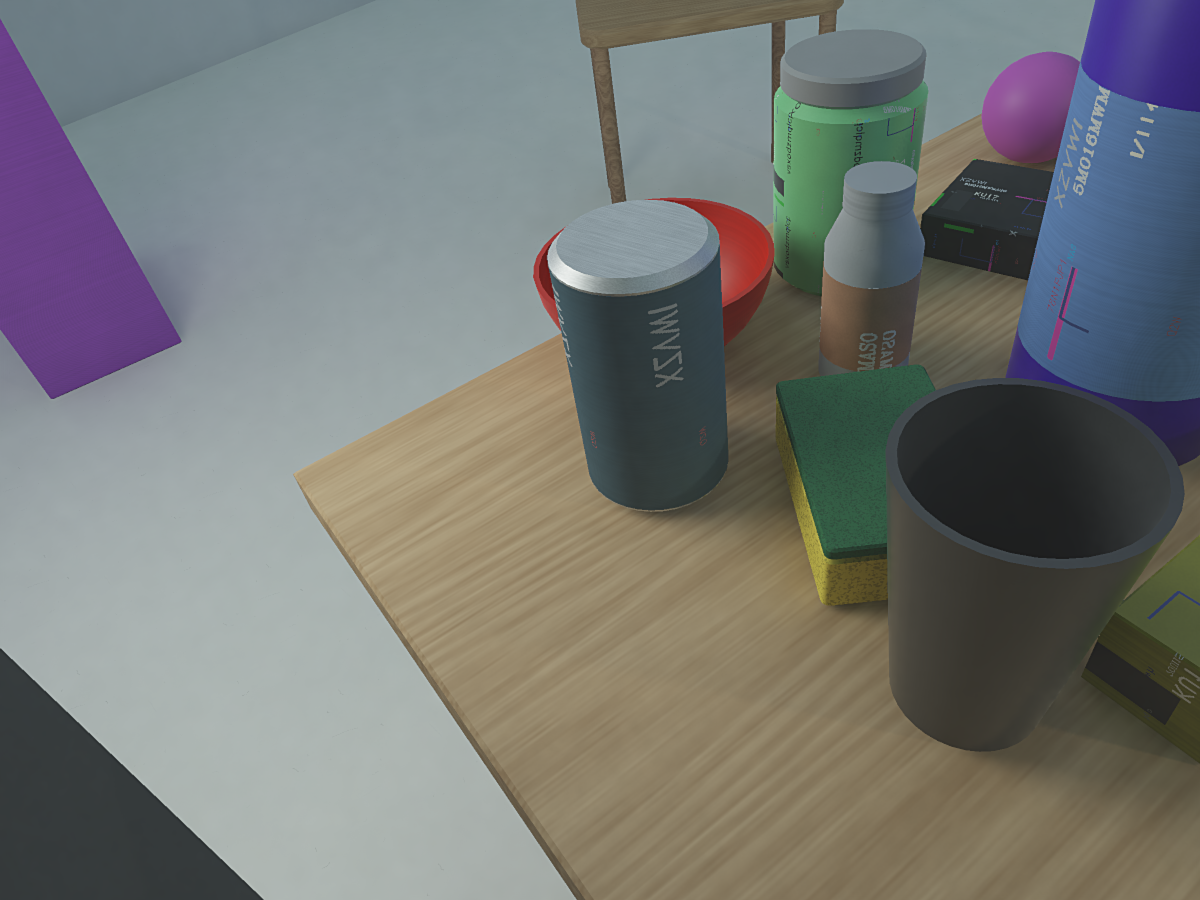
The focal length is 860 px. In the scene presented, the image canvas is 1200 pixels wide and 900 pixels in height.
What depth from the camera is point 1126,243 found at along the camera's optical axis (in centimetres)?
30.9

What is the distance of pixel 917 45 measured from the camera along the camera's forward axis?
0.425 meters

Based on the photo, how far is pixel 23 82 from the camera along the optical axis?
4.551 feet

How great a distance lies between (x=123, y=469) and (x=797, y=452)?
1.431 m

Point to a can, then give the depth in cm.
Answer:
(645, 350), 32.3 cm

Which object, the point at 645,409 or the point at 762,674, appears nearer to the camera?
the point at 762,674

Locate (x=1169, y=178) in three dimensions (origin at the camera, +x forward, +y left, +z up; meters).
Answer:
(0.287, -0.190, 0.091)

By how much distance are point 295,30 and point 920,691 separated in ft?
12.055

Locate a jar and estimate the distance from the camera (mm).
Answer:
(836,131), 421 mm

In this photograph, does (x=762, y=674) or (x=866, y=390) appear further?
(x=866, y=390)

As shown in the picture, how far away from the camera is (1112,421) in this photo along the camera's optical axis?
244 millimetres

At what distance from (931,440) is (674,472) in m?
0.124

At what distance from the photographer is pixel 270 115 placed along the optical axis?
8.726 feet

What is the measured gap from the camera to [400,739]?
102.5cm

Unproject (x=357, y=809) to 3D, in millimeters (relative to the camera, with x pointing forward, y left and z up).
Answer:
(968, 272, -404)

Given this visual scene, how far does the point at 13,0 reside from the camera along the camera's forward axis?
2621 mm

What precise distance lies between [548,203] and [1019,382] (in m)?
1.830

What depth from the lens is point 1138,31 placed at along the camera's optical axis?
10.76 inches
